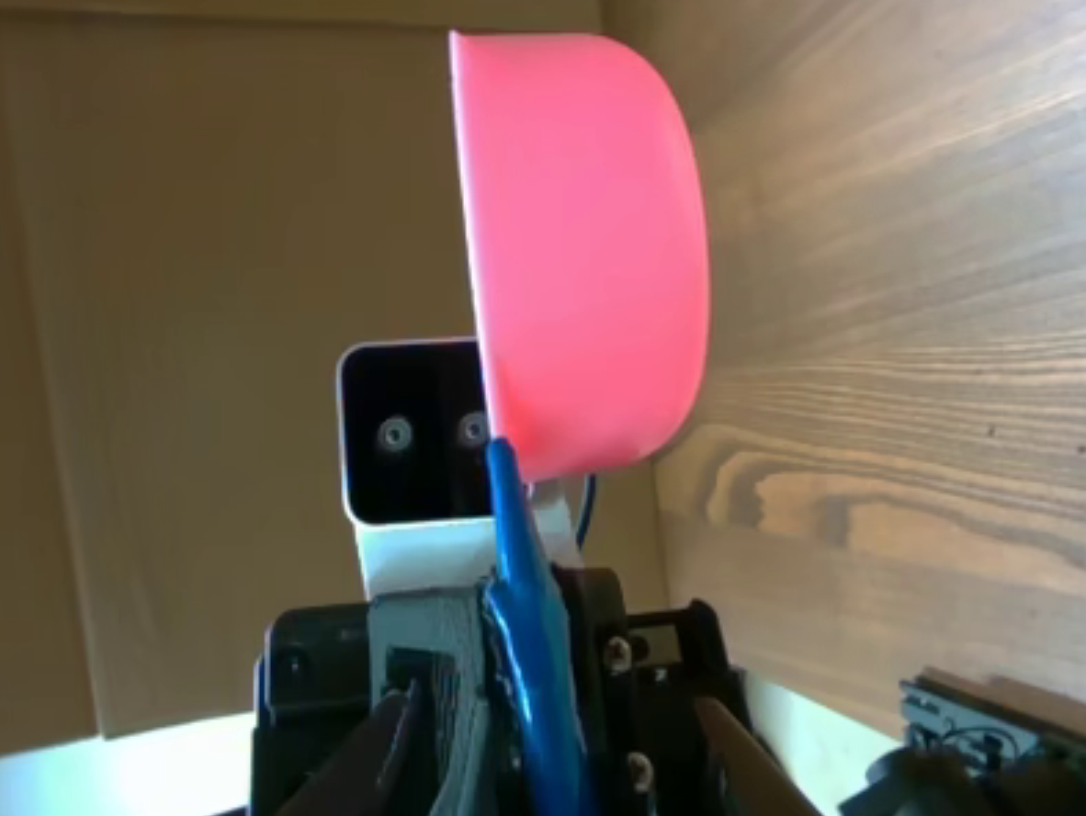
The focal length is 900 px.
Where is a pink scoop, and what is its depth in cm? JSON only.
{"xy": [577, 166], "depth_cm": 13.1}
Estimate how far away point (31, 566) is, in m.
0.833
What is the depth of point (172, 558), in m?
0.874
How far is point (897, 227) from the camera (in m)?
0.610
